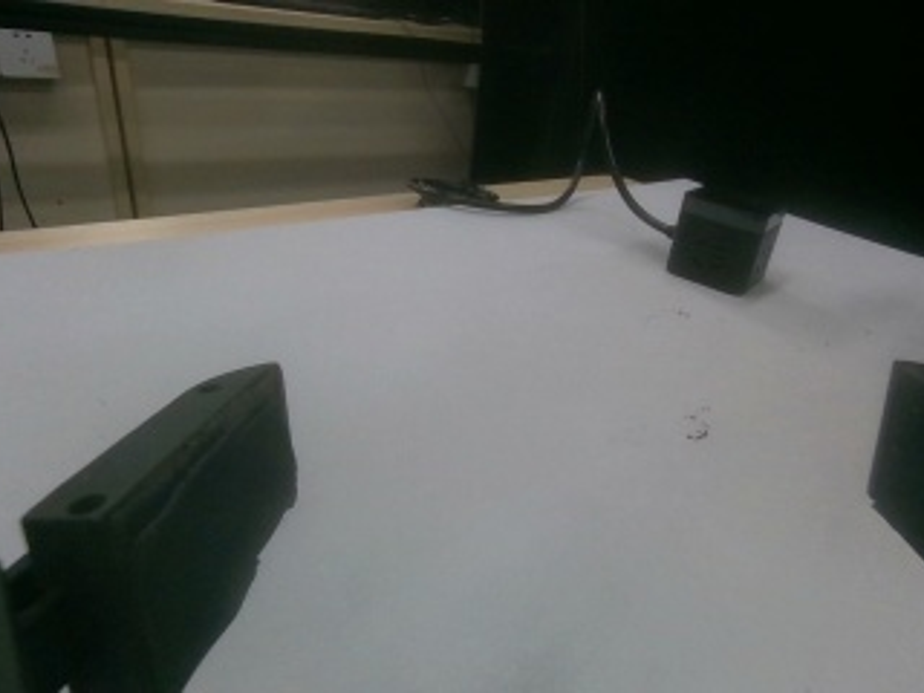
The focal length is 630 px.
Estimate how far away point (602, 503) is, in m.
0.229
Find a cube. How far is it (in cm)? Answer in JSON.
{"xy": [723, 238], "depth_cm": 41.5}
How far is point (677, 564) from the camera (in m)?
0.207
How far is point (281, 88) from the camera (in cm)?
142.1
